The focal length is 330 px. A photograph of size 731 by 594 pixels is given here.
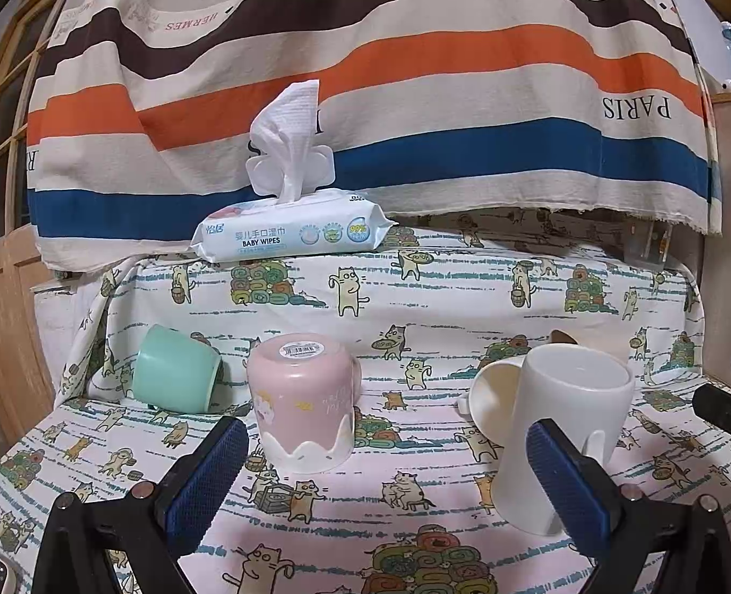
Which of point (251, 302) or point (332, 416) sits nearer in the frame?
point (332, 416)

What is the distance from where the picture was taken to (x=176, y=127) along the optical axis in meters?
0.32

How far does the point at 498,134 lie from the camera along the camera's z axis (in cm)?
35.1

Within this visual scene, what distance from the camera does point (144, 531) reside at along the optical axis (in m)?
0.05

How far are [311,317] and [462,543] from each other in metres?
0.26

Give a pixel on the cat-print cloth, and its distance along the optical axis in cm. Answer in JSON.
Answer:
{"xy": [387, 508], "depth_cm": 19.3}

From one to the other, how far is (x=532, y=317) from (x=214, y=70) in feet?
1.58

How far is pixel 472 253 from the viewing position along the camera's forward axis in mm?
361

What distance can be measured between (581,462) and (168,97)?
479 millimetres

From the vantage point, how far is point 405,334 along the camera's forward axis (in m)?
0.36

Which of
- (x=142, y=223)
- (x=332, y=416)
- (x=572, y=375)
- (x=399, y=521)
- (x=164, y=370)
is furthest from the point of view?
(x=142, y=223)

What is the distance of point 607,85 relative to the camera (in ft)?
1.03

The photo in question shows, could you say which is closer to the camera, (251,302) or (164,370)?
(164,370)

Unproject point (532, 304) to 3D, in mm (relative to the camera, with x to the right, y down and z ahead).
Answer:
(192, 6, 349)

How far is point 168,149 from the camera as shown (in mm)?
335

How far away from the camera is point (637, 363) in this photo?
37.4cm

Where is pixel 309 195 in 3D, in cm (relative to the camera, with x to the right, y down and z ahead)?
(-6.7, -12.1, 37.9)

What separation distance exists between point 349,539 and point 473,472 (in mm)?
113
